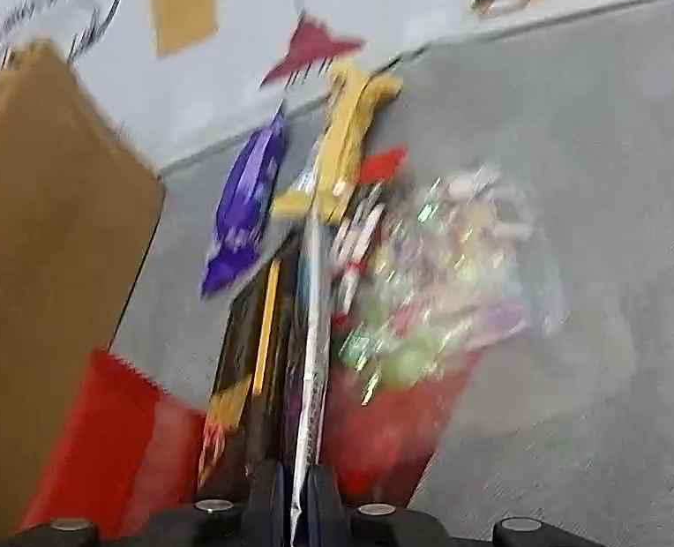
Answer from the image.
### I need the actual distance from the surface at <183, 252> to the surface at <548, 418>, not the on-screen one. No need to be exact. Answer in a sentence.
I'd say 236 mm.

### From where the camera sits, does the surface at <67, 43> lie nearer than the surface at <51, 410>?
No.

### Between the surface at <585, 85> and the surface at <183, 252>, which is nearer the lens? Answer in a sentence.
That's the surface at <585, 85>.

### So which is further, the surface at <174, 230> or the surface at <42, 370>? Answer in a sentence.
The surface at <174, 230> sits farther back.

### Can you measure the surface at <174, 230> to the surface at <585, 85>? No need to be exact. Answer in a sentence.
My estimate is 246 mm.

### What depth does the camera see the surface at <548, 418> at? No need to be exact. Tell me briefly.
193 mm.

